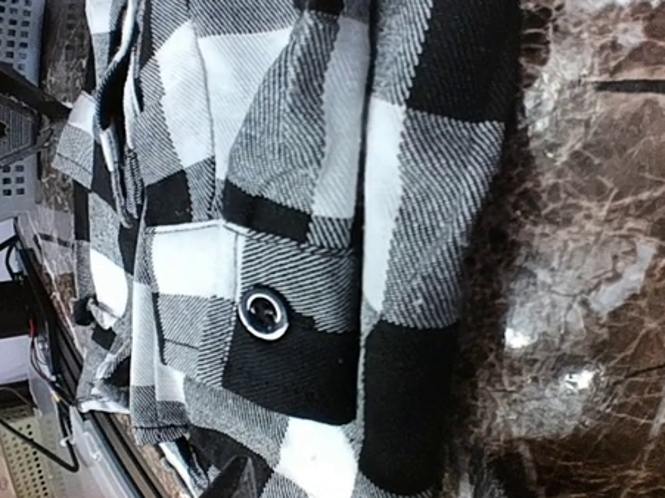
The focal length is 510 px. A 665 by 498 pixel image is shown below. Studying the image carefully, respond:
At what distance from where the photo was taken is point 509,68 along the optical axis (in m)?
0.08

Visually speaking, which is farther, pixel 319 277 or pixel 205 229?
pixel 205 229

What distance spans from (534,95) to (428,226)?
30mm

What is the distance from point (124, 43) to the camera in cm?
16.4

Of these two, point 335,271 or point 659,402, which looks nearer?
point 659,402

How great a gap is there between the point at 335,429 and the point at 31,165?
429 millimetres

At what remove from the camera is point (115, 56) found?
0.17 meters

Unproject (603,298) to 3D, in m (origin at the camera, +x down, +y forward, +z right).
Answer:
(0.009, 0.075, 0.045)

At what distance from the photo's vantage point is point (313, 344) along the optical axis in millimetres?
102

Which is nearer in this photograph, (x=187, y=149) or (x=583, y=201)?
(x=583, y=201)

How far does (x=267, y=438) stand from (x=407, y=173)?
0.292 feet

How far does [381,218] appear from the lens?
0.09 metres

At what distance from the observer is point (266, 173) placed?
0.10 meters

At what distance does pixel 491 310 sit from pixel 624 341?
0.087 ft

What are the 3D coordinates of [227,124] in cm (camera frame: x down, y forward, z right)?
(-2.9, 11.3, -2.4)

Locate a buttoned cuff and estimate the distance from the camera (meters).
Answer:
(266,311), 0.105 meters

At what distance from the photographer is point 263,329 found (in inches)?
4.19

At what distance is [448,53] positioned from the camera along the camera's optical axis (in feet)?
0.24
